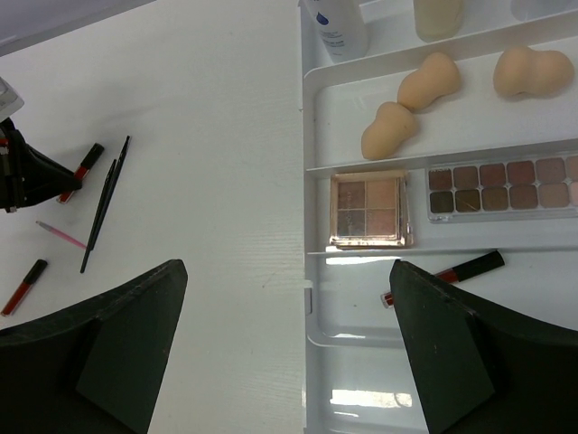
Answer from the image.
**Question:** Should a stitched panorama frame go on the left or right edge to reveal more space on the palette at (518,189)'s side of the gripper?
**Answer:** right

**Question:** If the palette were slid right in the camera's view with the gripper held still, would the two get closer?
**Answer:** no

